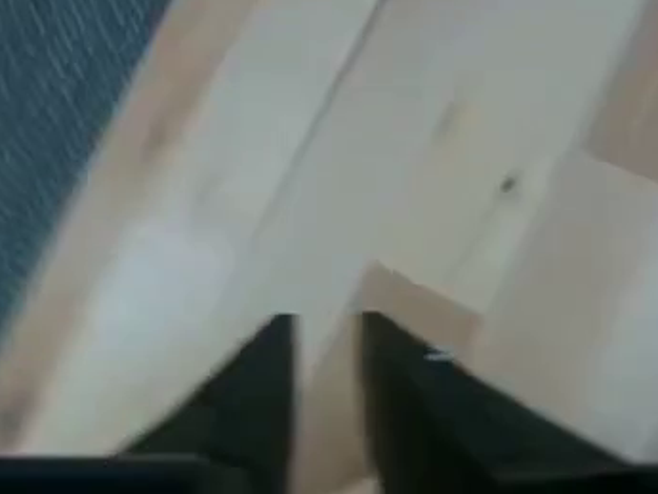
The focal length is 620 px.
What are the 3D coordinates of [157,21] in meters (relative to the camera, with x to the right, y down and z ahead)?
(-0.072, -0.095, 0.253)

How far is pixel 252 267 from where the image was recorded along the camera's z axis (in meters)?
0.251

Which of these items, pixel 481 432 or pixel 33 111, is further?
pixel 33 111

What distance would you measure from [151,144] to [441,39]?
128 mm

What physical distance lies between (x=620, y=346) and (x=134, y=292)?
194mm

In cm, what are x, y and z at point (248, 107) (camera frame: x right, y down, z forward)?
(-3.4, -5.9, 25.7)

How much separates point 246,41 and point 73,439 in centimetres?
17.9

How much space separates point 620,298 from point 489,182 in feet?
0.223

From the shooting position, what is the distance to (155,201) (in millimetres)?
252

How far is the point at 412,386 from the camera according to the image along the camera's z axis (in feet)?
0.256

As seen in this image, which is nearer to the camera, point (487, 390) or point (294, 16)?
point (487, 390)

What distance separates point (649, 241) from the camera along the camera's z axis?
0.826 ft

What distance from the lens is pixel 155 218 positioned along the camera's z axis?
0.252 m

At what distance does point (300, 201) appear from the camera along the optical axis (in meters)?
0.255

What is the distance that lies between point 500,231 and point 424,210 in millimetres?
32

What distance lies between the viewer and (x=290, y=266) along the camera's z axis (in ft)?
0.826

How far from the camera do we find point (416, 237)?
255 mm

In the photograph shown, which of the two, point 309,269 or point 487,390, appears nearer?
point 487,390

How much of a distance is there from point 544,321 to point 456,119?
0.088m

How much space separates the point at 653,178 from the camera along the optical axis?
9.94 inches

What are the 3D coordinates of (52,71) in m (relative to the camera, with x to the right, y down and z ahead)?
(-0.117, -0.074, 0.249)
